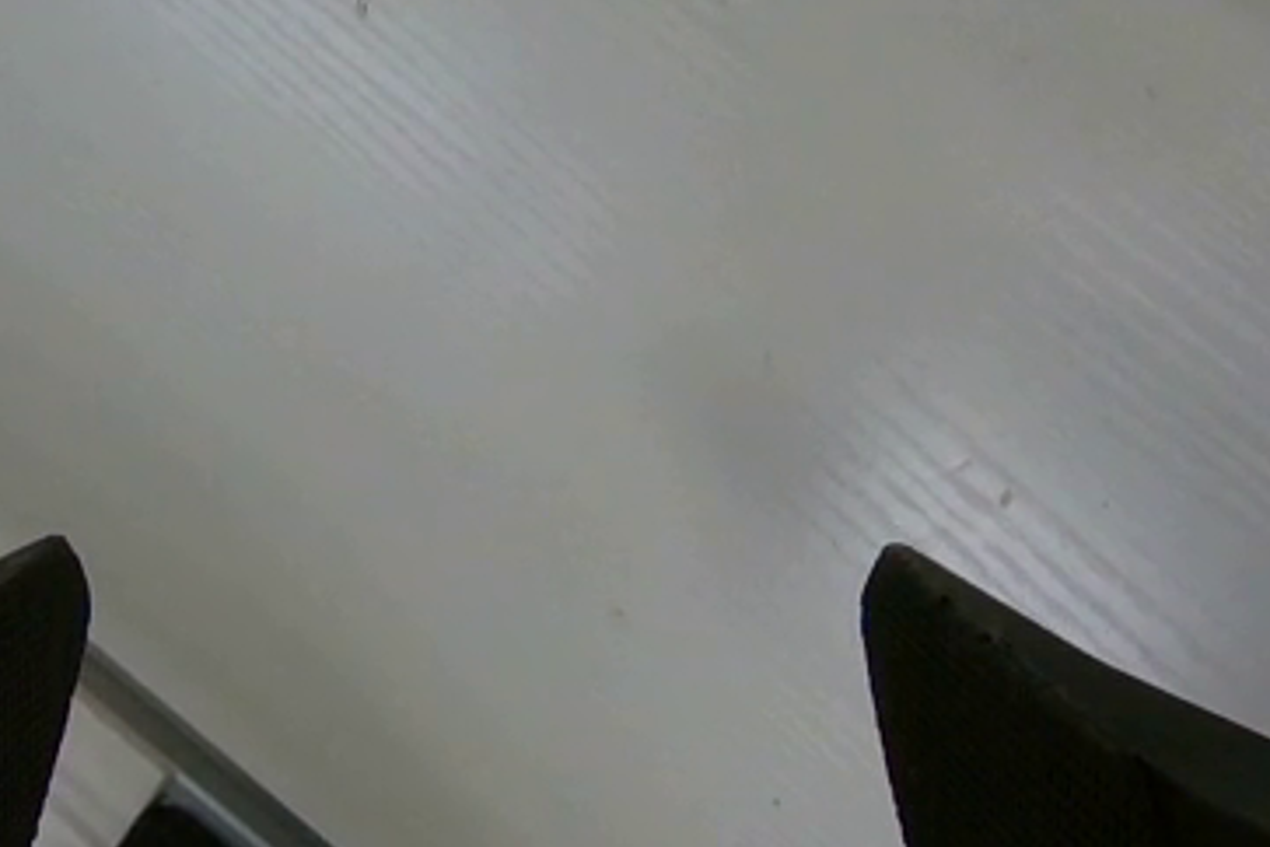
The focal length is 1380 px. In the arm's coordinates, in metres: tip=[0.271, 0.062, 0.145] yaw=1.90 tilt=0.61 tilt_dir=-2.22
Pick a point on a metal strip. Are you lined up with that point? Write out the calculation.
Metal strip: pixel (208, 789)
Where the gripper would land if it went straight down: (751, 255)
Offset right in the image ≈ -0.143 m
Offset up in the image ≈ -0.169 m
Image right, in the arm's axes = (cos(yaw), sin(yaw)) = (cos(1.90), sin(1.90)) = (-0.323, 0.946)
Image up, in the arm's axes = (-sin(yaw), cos(yaw)) = (-0.946, -0.323)
Move = offset right × image right + offset up × image up = -0.143 × (-0.323, 0.946) + (-0.169) × (-0.946, -0.323) = (0.206, -0.081) m
Target = tip + move = (0.271, 0.062) + (0.206, -0.081) = (0.477, -0.019) m
Length of the move = √(0.206² + (-0.081)²) = 0.221 m
Lined up (within 0.02 m)? 0.221 ≥ 0.02, so no
